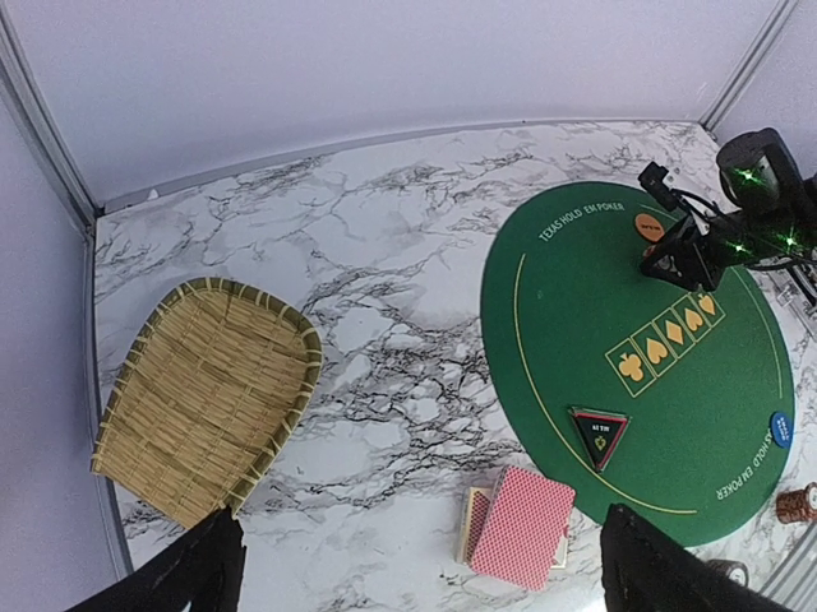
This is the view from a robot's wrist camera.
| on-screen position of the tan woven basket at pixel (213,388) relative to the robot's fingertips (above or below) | above |
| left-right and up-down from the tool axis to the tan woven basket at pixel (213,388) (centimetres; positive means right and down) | (-17.9, 11.6) |
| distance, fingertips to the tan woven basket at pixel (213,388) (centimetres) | 31.1 |
